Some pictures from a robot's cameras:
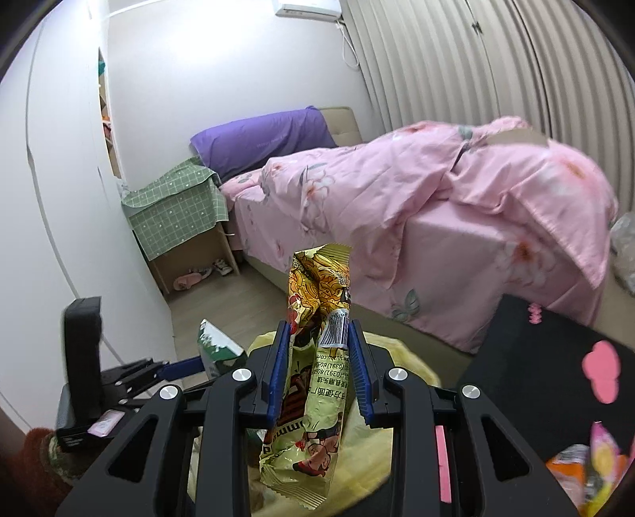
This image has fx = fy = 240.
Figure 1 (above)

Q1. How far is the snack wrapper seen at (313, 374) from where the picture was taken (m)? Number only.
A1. 0.103

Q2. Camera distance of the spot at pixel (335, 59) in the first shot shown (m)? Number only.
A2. 1.896

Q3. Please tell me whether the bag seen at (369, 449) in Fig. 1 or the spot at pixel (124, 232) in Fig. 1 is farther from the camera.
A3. spot at pixel (124, 232) in Fig. 1

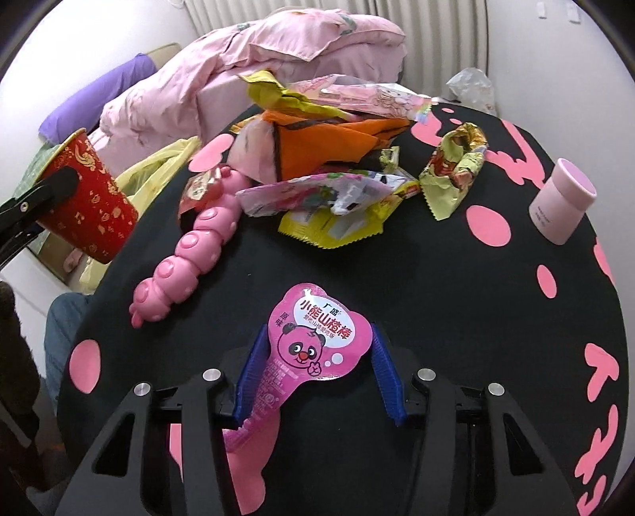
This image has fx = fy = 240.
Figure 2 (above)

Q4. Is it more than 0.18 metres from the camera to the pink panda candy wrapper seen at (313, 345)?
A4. No.

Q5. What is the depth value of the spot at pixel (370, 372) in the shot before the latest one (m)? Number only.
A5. 0.081

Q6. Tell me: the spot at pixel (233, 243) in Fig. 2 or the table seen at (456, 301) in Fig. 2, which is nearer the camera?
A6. table seen at (456, 301) in Fig. 2

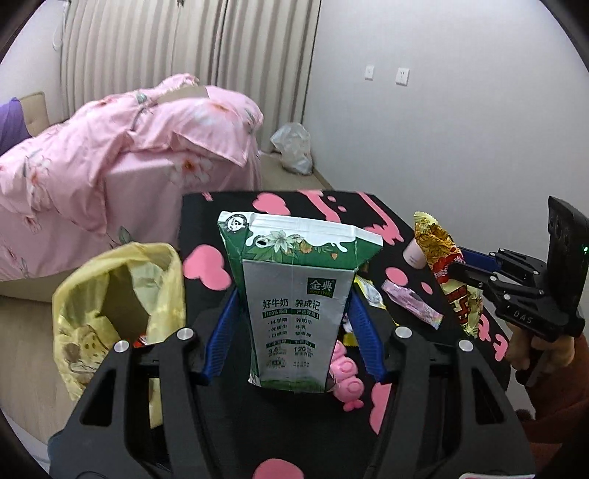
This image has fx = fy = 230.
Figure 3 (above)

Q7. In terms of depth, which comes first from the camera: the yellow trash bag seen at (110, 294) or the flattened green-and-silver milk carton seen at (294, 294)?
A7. flattened green-and-silver milk carton

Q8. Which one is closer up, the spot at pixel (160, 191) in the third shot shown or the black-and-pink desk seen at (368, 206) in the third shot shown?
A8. spot at pixel (160, 191) in the third shot shown

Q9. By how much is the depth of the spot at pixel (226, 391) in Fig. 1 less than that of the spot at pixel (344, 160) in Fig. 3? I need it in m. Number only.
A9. 1.415

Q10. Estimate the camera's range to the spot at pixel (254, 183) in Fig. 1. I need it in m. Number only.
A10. 1.353

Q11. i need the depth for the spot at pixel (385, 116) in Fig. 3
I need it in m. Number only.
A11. 1.013

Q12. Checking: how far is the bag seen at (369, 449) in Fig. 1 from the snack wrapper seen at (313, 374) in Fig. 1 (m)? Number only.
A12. 0.120

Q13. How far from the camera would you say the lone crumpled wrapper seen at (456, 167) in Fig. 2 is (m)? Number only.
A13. 0.175

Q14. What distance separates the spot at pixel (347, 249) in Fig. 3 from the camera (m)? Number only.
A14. 0.105

